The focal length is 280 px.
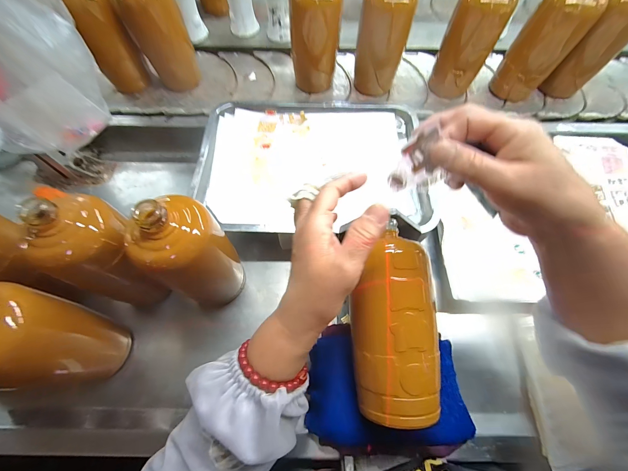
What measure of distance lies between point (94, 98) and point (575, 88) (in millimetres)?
831

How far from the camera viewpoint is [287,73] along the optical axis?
0.570 meters

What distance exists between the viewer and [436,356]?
0.262m

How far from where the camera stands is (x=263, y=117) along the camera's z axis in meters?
0.476

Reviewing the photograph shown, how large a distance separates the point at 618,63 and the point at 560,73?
22.4 centimetres

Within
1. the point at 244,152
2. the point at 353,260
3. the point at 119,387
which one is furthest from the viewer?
the point at 244,152

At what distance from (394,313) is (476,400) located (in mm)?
204

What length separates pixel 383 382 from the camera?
242 millimetres

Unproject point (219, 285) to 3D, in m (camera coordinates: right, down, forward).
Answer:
(-0.121, 0.064, 0.355)

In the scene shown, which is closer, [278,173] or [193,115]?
[278,173]

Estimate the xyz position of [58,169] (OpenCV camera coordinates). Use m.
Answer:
(-0.439, -0.114, 0.476)

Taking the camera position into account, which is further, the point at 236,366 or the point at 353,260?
the point at 236,366

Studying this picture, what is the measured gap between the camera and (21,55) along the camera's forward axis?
0.307 m

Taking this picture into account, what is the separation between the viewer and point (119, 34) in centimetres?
46.9

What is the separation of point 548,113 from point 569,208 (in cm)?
47.2

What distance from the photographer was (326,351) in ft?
1.031

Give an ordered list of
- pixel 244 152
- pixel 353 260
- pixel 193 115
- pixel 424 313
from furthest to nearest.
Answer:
pixel 193 115 > pixel 244 152 > pixel 424 313 > pixel 353 260

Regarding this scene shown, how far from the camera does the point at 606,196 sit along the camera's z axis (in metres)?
0.462

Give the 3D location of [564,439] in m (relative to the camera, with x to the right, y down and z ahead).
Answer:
(0.272, 0.222, 0.304)

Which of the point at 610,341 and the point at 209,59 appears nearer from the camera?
the point at 610,341

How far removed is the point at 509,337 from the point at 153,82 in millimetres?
753

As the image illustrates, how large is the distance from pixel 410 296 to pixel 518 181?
4.89 inches

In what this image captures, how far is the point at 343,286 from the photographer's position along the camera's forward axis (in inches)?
7.79
